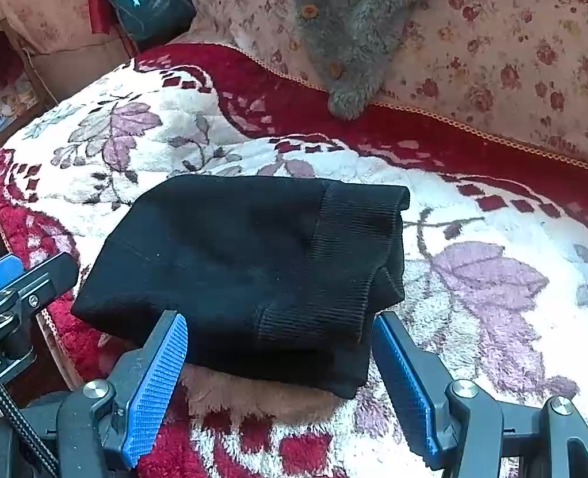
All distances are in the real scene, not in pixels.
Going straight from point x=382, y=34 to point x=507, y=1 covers 18.6 centimetres.
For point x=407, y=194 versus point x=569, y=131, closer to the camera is point x=407, y=194.
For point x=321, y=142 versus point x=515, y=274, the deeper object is point x=321, y=142.
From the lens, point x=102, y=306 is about 21.9 centimetres away.
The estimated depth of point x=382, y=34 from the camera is 41.1 centimetres.
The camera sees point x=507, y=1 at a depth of 32.1 centimetres.
